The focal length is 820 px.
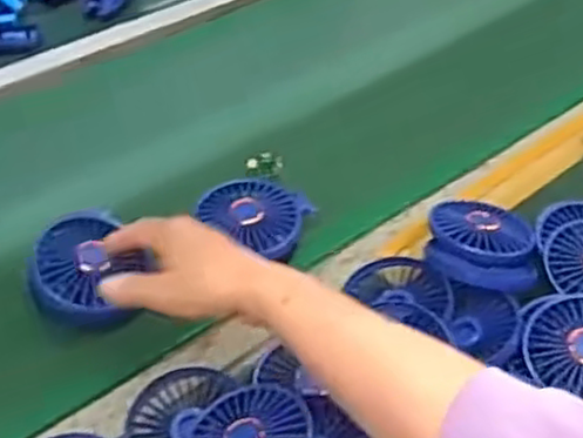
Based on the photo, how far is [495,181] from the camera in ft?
2.415

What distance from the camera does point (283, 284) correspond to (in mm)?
496

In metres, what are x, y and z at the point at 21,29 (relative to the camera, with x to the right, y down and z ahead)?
(-0.305, -0.216, 0.928)

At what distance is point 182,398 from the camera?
0.586 m

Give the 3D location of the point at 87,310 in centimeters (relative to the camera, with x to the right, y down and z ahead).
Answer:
(-14.9, 6.5, 61.6)

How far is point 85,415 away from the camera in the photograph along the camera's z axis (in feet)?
1.921

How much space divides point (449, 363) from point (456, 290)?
194 millimetres

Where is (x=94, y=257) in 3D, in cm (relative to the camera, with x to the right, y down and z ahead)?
(-14.7, 2.7, 62.7)

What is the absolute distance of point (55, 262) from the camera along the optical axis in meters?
0.626

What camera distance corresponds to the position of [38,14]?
3.100ft

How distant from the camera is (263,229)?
0.663m

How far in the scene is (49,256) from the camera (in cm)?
62.6

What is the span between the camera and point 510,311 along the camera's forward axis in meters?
0.607
